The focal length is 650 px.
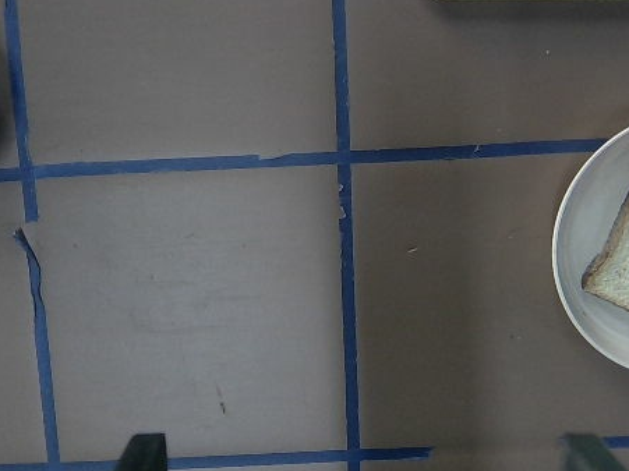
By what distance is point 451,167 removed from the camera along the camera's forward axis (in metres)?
0.491

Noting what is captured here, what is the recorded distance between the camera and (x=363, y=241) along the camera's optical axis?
0.505 metres

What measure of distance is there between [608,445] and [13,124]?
54.2cm

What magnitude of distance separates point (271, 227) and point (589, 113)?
0.832 ft

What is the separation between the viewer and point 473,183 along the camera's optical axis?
1.622ft

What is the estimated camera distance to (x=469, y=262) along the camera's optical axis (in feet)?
1.673

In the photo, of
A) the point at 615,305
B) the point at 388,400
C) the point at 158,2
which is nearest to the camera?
the point at 158,2

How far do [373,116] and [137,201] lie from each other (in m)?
0.189

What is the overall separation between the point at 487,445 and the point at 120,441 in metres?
0.303

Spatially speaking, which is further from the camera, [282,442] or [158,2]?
[282,442]

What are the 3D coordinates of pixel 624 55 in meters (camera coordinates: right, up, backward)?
(0.227, 0.132, -0.473)

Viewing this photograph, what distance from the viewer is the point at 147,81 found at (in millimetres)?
474

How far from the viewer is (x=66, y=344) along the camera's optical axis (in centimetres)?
52.3

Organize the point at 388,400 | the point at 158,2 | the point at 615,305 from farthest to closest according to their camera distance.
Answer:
the point at 388,400
the point at 615,305
the point at 158,2

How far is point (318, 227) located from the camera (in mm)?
502

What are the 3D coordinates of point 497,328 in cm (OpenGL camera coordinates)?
(14.6, -7.4, -52.4)

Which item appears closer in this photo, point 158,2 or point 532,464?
point 158,2

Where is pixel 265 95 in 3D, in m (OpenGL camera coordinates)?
(-0.036, 0.103, -0.477)

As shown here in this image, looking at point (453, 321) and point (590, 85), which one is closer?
point (590, 85)

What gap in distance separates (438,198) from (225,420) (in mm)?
249

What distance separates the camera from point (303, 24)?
1.524 ft

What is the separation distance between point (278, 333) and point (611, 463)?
40.6 centimetres

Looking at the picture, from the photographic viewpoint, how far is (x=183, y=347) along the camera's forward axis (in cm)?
52.4
